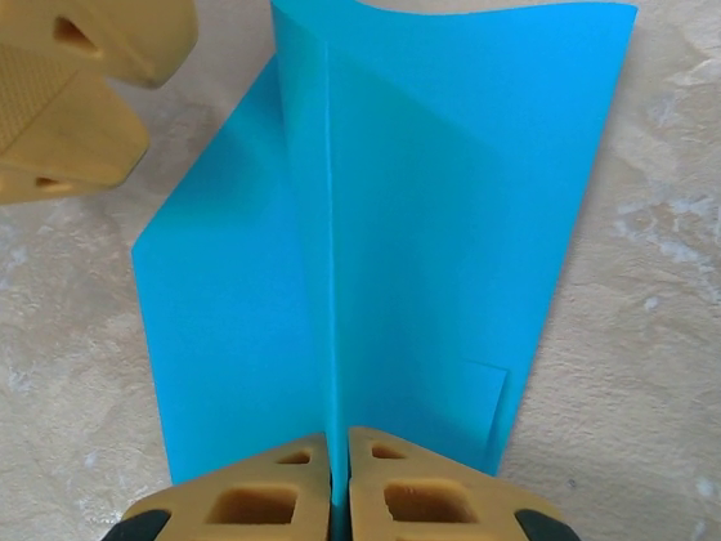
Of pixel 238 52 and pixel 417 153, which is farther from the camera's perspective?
pixel 238 52

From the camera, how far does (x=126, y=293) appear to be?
125mm

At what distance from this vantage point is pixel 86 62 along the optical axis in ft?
0.225

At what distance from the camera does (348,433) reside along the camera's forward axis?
0.089m

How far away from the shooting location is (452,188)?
4.65 inches

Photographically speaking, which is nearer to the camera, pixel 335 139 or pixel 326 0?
pixel 335 139

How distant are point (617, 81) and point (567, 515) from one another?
0.102 m

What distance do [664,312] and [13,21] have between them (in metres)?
0.117

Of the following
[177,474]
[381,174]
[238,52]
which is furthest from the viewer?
[238,52]

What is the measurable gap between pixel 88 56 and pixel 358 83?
0.083m

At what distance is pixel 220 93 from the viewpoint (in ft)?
0.500

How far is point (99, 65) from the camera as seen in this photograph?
6.9 cm

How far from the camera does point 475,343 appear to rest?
102 millimetres

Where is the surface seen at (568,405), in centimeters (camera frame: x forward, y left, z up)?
(9.6, -3.9, -2.5)

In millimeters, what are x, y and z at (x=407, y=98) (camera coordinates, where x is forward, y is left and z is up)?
(133, -12, 45)

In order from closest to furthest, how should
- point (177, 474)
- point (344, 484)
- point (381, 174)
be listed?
point (344, 484) → point (177, 474) → point (381, 174)

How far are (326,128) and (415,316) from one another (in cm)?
5.7

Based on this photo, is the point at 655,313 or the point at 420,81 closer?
the point at 655,313

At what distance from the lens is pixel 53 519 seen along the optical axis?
102 mm

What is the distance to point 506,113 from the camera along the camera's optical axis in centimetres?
12.3

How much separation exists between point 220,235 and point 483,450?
0.077 meters

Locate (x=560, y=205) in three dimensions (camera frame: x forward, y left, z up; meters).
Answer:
(0.112, -0.044, 0.014)
